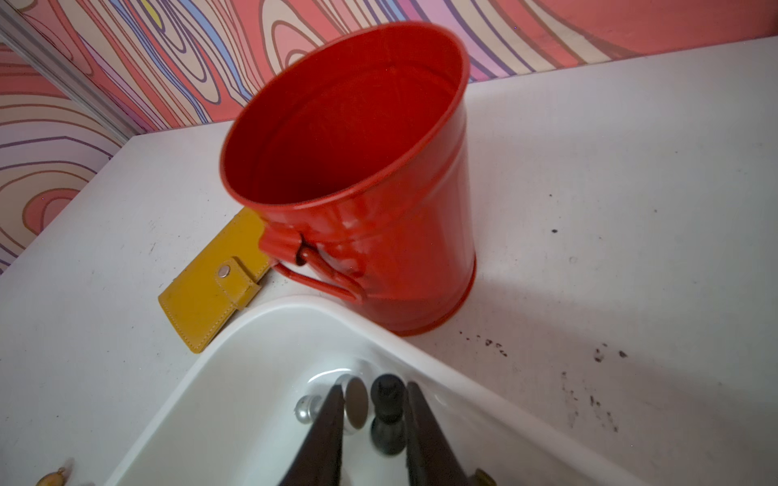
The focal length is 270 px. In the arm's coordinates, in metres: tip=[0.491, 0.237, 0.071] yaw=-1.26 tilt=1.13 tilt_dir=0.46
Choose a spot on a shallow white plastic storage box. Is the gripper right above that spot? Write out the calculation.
Shallow white plastic storage box: at (294, 306)
Where the gripper would land: (377, 397)
Error right in the picture ≈ -0.038 m
Error up in the picture ≈ 0.034 m
Picture right, in the arm's axes = (cos(yaw), sin(yaw)) = (cos(-1.26), sin(-1.26)) = (0.306, -0.952)
Picture up, in the arm's axes = (-sin(yaw), cos(yaw)) = (0.952, 0.306)
Move = error right × picture right + error up × picture up = -0.038 × (0.306, -0.952) + 0.034 × (0.952, 0.306) = (0.021, 0.047) m
Goal = tip + move = (0.491, 0.237) + (0.021, 0.047) = (0.512, 0.284) m
Distance to move = √(0.021² + 0.047²) = 0.051 m
Lined up (within 0.02 m)? 0.051 ≥ 0.02, so no
